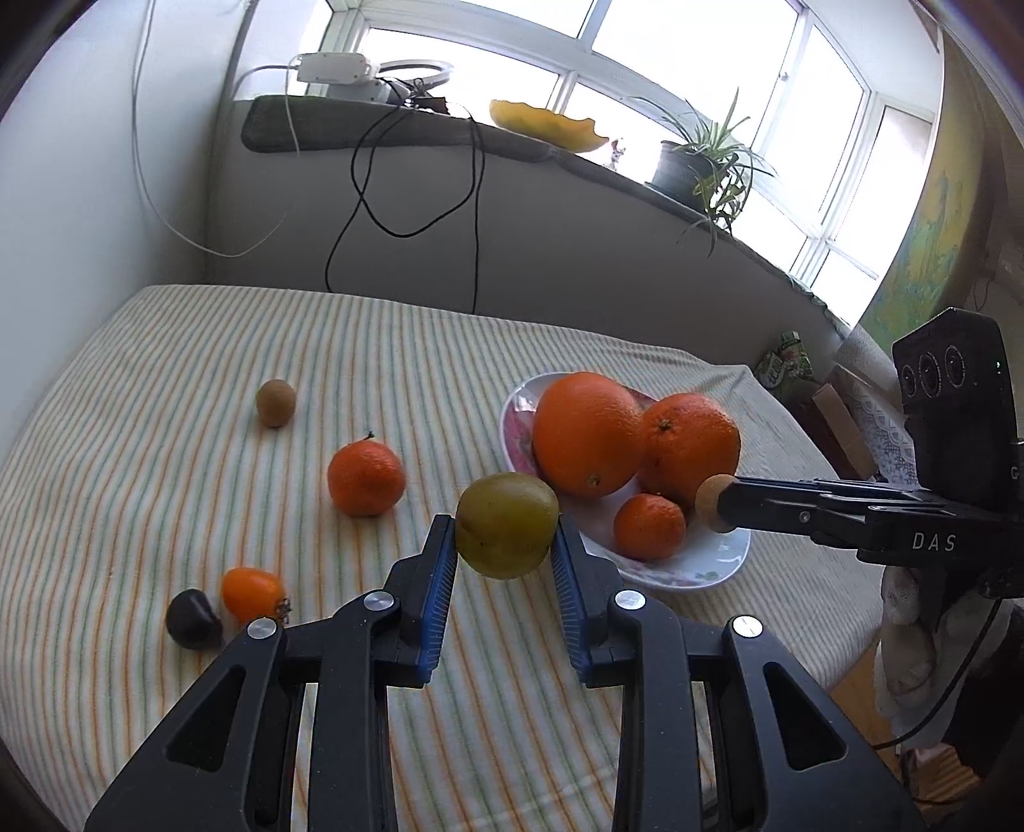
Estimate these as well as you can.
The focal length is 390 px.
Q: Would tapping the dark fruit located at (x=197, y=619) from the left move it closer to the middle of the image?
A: Yes
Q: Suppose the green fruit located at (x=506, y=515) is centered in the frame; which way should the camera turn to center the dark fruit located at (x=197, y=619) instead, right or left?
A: Left
